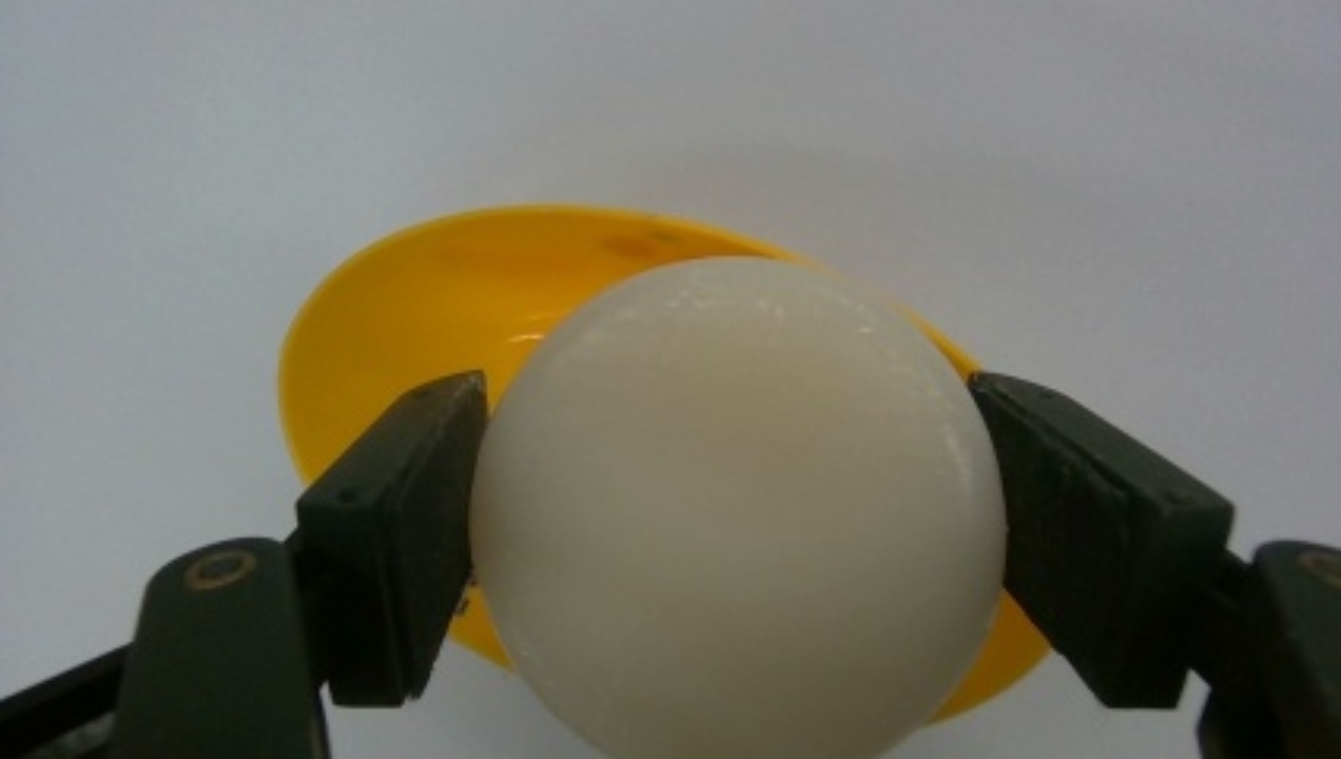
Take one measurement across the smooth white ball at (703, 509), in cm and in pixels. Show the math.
Actual span: about 6.5 cm
Edge pixels: (472, 509), (1001, 509)
Apparent span = 1001 - 472 = 529 px
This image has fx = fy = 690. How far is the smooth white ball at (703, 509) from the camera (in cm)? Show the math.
Depth = focal length * actual span / apparent span = 690 * 6.5 / 529 = 8.5 cm
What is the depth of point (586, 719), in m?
0.084
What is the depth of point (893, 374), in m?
0.080
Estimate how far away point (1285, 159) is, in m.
0.139
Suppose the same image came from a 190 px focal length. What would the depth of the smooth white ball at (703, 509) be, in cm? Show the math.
Depth = focal length * actual span / apparent span = 190 * 6.5 / 529 = 2.3 cm
